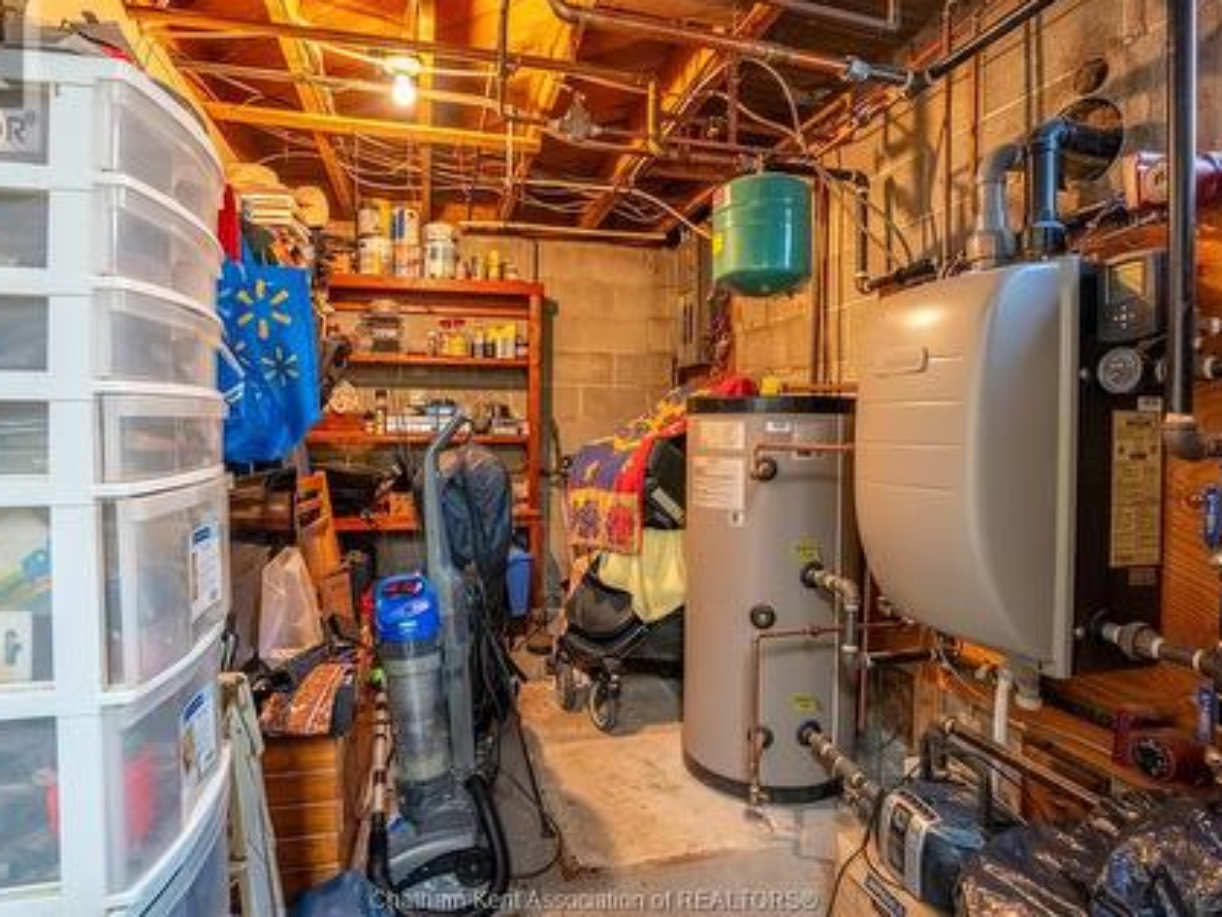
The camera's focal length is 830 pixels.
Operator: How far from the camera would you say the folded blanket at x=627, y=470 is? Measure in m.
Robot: 2.48 metres
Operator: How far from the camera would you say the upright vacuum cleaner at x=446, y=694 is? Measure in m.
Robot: 1.78 metres
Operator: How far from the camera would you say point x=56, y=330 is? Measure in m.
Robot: 0.85 metres
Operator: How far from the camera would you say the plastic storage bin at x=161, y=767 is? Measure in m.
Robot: 0.92 metres
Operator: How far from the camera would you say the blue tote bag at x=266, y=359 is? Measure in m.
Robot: 1.58 metres
